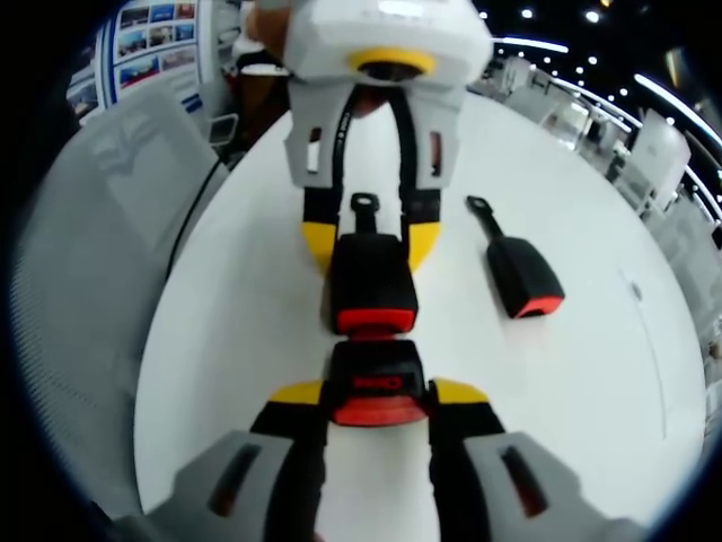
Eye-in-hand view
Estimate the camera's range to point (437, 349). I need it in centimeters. Maybe 14.4 cm.
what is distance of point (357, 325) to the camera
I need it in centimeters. Roughly 13.4 cm from the viewpoint.
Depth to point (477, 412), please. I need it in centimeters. About 7.1 cm.
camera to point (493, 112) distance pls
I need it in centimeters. Estimated at 72.2 cm.
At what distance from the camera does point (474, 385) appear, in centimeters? It's about 12.9 cm away.
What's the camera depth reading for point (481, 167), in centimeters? Maybe 31.1 cm.
